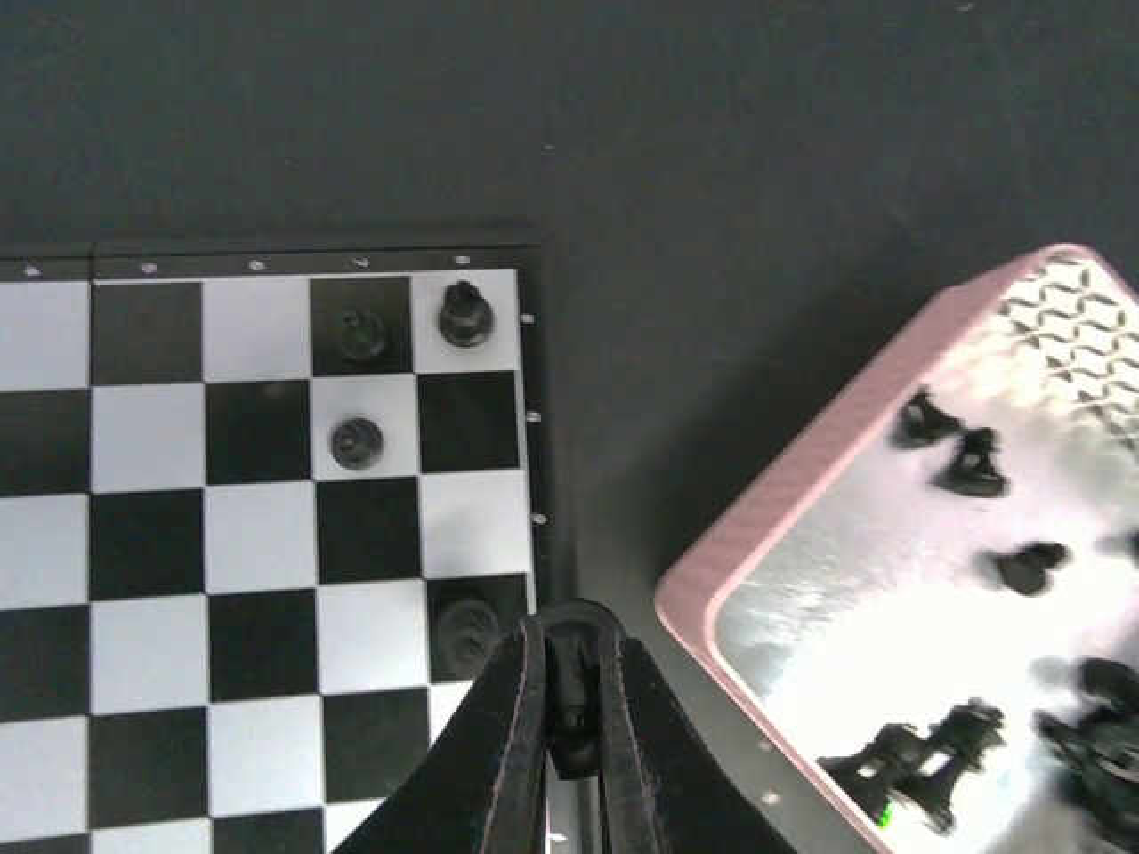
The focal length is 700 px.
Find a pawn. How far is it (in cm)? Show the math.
Position in the image: (970, 475)
Edges: (962, 436), (976, 496)
Span in pixels = √((976 − 962)² + (496 − 436)²) = 62 px
Real span ≈ 2.2 cm
Depth = focal length × real span ÷ span in pixels = 700 × 2.2 ÷ 62 = 24.8 cm
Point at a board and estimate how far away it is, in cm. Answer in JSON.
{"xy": [226, 671], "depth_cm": 20.2}
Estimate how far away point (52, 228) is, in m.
0.222
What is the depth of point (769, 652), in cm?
23.4
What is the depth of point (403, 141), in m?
0.240
